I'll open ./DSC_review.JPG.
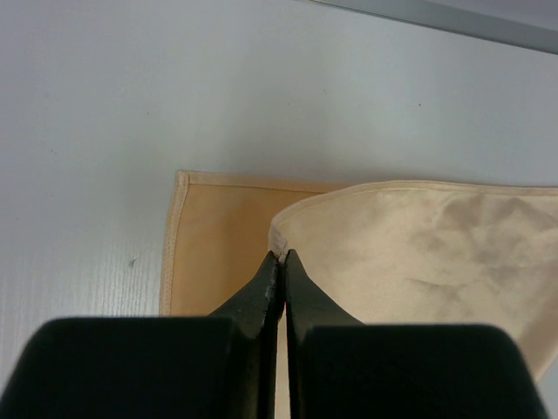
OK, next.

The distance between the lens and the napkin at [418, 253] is 0.295 meters.
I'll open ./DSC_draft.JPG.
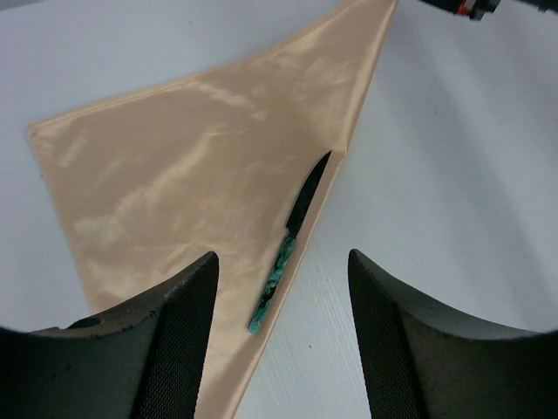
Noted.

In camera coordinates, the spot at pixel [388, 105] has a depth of 0.452 meters.
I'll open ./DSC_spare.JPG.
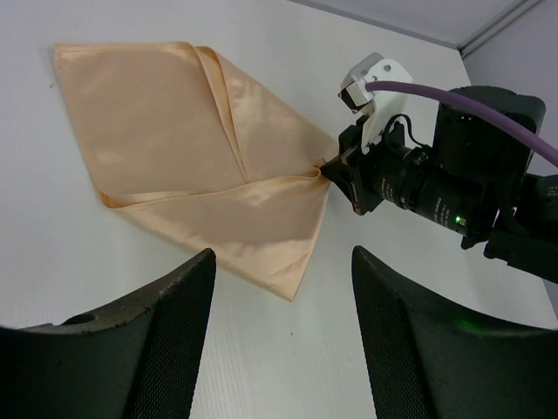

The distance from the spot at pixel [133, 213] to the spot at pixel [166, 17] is 0.261 meters.
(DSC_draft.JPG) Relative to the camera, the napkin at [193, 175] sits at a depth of 0.400 meters.
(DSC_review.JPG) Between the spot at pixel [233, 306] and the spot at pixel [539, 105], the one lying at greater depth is the spot at pixel [539, 105].
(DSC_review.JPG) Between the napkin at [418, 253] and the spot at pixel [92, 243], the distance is 0.254 meters.
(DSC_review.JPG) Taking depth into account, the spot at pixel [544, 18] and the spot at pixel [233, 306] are 0.404 meters apart.
